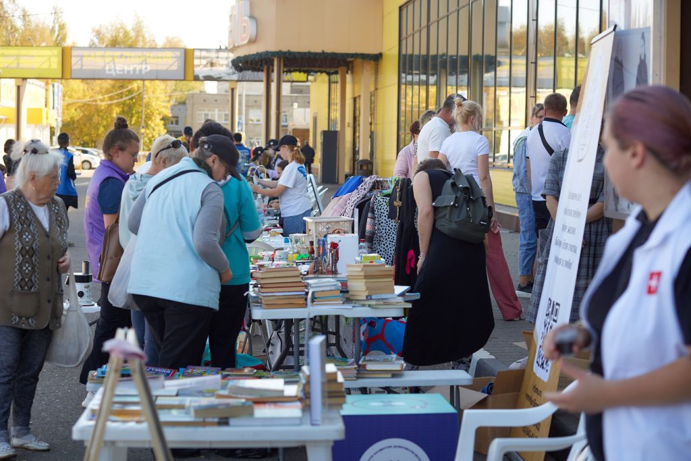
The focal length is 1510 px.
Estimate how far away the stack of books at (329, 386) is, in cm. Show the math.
Edges: (300, 380), (344, 380)
Real span: about 16.5 cm
Span in the image = 344 - 300 = 44 px
Distance = focal length * real span / span in the image = 1510 * 16.5 / 44 = 566.2 cm
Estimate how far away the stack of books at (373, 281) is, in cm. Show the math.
Edges: (347, 281), (394, 281)
Real span: about 28.4 cm
Span in the image = 394 - 347 = 47 px
Distance = focal length * real span / span in the image = 1510 * 28.4 / 47 = 912.4 cm
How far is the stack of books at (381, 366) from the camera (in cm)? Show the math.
Edges: (358, 364), (404, 364)
Real span: about 24.5 cm
Span in the image = 404 - 358 = 46 px
Distance = focal length * real span / span in the image = 1510 * 24.5 / 46 = 804.2 cm
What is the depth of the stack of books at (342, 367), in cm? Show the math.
Edges: (327, 363), (358, 368)
Real span: about 16.2 cm
Span in the image = sqrt((358 - 327)^2 + (368 - 363)^2) = 31 px
Distance = focal length * real span / span in the image = 1510 * 16.2 / 31 = 789.1 cm
